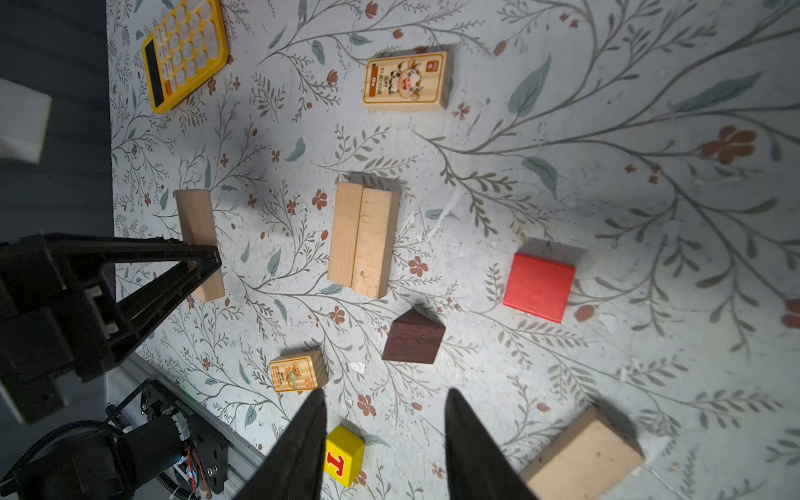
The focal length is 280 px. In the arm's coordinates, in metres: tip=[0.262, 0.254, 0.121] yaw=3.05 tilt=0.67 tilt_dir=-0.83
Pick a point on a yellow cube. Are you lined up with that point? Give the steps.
Yellow cube: pixel (346, 445)
Where the gripper would land if it went straight down: (466, 318)
Gap right in the image ≈ -0.096 m
Gap up in the image ≈ -0.111 m
Image right, in the arm's axes = (cos(yaw), sin(yaw)) = (cos(3.05), sin(3.05)) = (-0.996, 0.091)
Image up, in the arm's axes = (-sin(yaw), cos(yaw)) = (-0.091, -0.996)
Move = gap right · image right + gap up · image up = -0.096 · (-0.996, 0.091) + (-0.111) · (-0.091, -0.996) = (0.106, 0.102) m
New position = tip + move = (0.262, 0.254) + (0.106, 0.102) = (0.368, 0.356) m
Length of the move = √(0.106² + 0.102²) = 0.147 m
Lined up (within 0.02 m)? 0.147 ≥ 0.02, so no
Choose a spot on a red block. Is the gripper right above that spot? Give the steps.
Red block: pixel (540, 280)
Where the gripper would land if it went straight down: (466, 318)
Gap right in the image ≈ 0.044 m
Gap up in the image ≈ 0.030 m
Image right, in the arm's axes = (cos(yaw), sin(yaw)) = (cos(3.05), sin(3.05)) = (-0.996, 0.091)
Image up, in the arm's axes = (-sin(yaw), cos(yaw)) = (-0.091, -0.996)
Move = gap right · image right + gap up · image up = 0.044 · (-0.996, 0.091) + 0.030 · (-0.091, -0.996) = (-0.047, -0.026) m
New position = tip + move = (0.262, 0.254) + (-0.047, -0.026) = (0.215, 0.228) m
Length of the move = √((-0.047)² + (-0.026)²) = 0.054 m
Lined up (within 0.02 m)? 0.054 ≥ 0.02, so no
